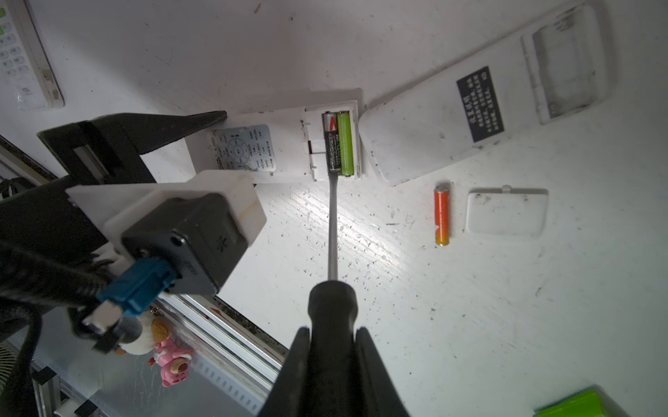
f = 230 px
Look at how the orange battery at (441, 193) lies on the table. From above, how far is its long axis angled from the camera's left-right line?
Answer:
83°
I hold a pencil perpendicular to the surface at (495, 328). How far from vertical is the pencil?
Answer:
0°
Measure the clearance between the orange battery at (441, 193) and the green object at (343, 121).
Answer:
6.1 centimeters
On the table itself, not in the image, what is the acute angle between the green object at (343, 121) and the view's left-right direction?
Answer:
86°
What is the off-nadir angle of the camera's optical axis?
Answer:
26°
